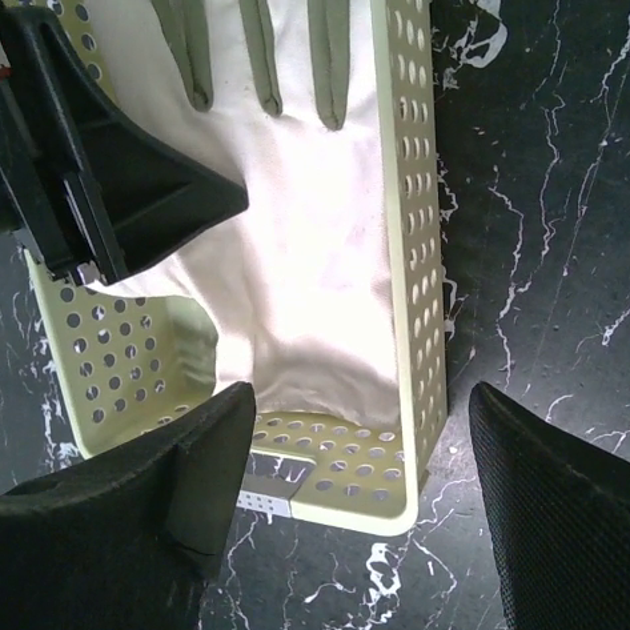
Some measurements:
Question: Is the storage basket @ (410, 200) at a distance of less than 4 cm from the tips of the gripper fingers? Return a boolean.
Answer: false

